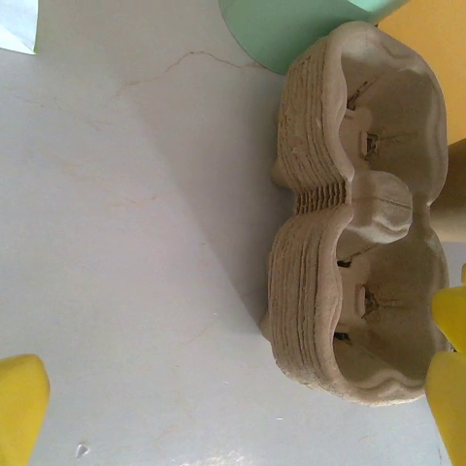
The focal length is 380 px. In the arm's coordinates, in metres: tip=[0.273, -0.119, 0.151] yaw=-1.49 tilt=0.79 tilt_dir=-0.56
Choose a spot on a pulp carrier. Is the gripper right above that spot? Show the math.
Pulp carrier: pixel (355, 214)
Spot straight below the gripper: (107, 330)
Offset right in the image: about 0.113 m
Offset up in the image: about 0.061 m
Image right, in the arm's axes = (cos(yaw), sin(yaw)) = (cos(-1.49), sin(-1.49)) = (0.081, -0.997)
Image up, in the arm's axes = (-sin(yaw), cos(yaw)) = (0.997, 0.081)
Move = offset right * image right + offset up * image up = 0.113 * (0.081, -0.997) + 0.061 * (0.997, 0.081) = (0.070, -0.108) m
New position = tip + move = (0.273, -0.119) + (0.070, -0.108) = (0.343, -0.227) m
Length of the move = sqrt(0.070^2 + (-0.108)^2) = 0.129 m
Lined up (within 0.02 m)? 0.129 >= 0.02, so no
